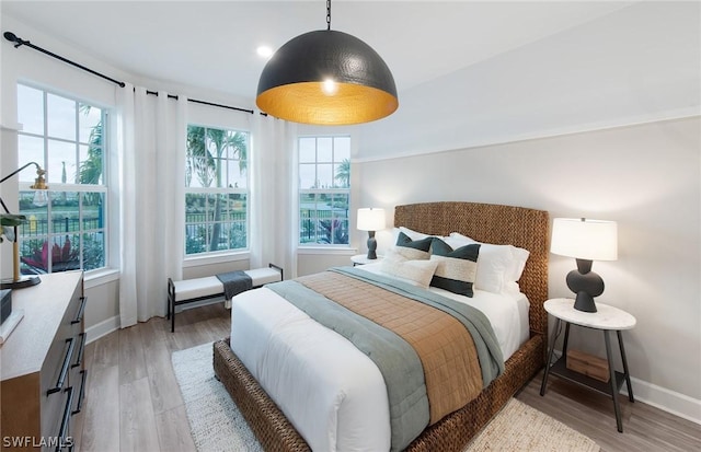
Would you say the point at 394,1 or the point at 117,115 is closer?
the point at 394,1

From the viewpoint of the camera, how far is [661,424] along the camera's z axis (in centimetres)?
191

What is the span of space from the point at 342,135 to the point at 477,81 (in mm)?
1995

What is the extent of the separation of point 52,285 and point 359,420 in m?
1.96

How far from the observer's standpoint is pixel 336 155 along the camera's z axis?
446 cm

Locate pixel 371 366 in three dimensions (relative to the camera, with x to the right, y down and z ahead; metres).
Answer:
(0.10, 0.65, 1.37)

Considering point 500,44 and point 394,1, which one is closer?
point 394,1

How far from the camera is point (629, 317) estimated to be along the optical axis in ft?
6.49

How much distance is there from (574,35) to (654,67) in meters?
0.63

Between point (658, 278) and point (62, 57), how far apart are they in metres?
5.04

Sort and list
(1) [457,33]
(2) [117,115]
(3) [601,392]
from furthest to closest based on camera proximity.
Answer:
(2) [117,115], (1) [457,33], (3) [601,392]

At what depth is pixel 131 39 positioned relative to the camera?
2.58 meters

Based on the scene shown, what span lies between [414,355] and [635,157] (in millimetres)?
2158

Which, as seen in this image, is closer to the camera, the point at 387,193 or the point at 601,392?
the point at 601,392

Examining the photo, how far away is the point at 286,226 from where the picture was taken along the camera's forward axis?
4.32 meters

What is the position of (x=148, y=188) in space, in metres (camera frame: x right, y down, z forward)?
(-2.28, -0.42, 3.32)

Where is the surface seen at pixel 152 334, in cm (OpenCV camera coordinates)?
(-206, 113, 306)

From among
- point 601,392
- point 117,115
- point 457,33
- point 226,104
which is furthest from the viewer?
point 226,104

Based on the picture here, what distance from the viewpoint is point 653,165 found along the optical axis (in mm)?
2039

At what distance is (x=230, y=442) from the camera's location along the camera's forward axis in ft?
5.68

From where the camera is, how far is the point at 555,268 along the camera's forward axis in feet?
8.26

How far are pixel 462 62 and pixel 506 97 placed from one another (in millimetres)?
602

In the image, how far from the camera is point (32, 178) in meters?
2.49
